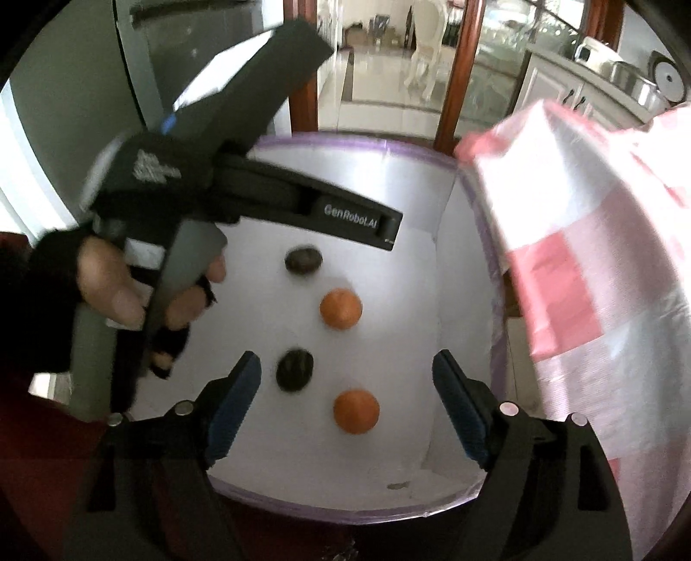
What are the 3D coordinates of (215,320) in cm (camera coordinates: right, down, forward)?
(-14.6, 3.8, 27.0)

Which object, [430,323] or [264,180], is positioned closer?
[264,180]

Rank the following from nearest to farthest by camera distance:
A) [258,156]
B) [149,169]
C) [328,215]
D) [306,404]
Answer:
[149,169] < [328,215] < [306,404] < [258,156]

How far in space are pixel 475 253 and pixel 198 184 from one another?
21.6 cm

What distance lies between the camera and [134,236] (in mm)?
64

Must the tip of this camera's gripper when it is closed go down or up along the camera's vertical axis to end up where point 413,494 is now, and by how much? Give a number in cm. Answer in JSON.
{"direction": "down", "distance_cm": 9.7}

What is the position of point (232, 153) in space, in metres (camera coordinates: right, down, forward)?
(-0.040, -0.047, 0.080)

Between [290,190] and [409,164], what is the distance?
0.226m

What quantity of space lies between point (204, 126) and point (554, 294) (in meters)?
0.159

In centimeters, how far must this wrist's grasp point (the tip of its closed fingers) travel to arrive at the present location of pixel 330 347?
13.7

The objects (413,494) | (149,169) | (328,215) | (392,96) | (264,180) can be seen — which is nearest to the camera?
(149,169)

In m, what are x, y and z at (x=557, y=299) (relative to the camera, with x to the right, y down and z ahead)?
(0.100, 0.006, 0.097)

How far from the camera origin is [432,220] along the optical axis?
32.6 cm

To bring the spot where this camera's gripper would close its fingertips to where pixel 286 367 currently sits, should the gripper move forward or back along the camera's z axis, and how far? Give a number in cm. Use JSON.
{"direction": "forward", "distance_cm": 9.7}

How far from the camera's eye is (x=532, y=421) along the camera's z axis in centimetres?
6.1

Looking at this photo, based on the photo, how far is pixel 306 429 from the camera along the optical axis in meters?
0.221

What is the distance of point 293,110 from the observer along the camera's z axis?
3.552 feet

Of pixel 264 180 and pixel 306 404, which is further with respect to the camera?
pixel 306 404

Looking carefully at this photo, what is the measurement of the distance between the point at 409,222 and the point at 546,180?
0.777 feet

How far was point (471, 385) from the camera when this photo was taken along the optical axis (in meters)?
0.081

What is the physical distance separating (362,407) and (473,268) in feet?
0.505

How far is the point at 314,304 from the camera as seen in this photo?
0.940ft

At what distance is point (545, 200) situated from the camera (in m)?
0.106

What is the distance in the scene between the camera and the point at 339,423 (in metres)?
0.216

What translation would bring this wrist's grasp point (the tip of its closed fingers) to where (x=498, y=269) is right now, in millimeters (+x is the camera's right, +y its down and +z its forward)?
(113, -49, 48)

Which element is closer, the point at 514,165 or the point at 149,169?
the point at 149,169

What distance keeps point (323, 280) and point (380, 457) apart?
0.199 m
